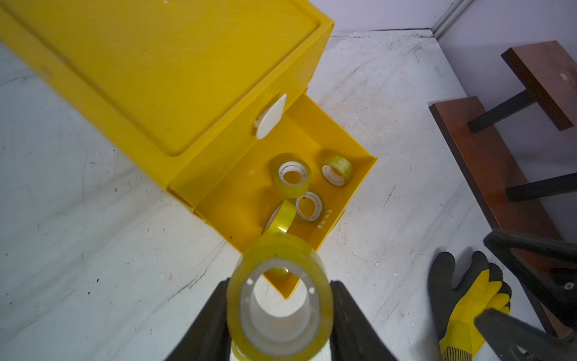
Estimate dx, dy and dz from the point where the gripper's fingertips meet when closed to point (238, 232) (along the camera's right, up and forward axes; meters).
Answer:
(-0.055, -0.012, 0.152)

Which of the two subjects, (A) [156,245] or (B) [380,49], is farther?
(B) [380,49]

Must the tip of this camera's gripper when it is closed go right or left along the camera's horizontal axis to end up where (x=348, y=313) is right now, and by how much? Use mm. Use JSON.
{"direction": "right", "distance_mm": 23}

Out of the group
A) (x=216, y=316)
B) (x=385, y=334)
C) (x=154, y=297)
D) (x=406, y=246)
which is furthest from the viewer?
(x=406, y=246)

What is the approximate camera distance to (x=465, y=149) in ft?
1.493

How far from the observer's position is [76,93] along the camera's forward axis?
0.116 metres

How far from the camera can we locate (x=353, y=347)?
0.063m

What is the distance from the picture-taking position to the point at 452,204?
16.63 inches

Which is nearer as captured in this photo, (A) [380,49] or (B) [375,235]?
(B) [375,235]

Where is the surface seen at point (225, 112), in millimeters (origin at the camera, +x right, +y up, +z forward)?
(-38, 40, 134)

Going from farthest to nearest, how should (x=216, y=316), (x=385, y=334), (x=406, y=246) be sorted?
1. (x=406, y=246)
2. (x=385, y=334)
3. (x=216, y=316)

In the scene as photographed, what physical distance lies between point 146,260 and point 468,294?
0.505 m

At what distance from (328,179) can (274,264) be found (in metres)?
0.222

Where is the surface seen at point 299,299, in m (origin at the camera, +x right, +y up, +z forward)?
(0.024, -0.176, 0.312)

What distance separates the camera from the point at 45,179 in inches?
11.59

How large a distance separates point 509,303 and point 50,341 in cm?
68.7

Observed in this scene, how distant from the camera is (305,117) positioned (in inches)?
11.15

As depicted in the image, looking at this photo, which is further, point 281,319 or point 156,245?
point 156,245

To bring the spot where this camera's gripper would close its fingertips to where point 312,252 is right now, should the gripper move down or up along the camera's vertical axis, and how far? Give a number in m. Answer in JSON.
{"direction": "up", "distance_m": 0.022}

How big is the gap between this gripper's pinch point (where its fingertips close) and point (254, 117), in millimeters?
119

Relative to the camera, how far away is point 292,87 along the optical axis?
0.194 meters

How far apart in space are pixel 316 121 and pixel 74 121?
0.385 metres

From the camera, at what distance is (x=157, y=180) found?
113 mm

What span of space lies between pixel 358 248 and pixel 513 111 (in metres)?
0.407

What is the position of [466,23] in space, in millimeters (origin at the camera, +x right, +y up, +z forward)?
(482, 380, 533)

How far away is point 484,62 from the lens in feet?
1.685
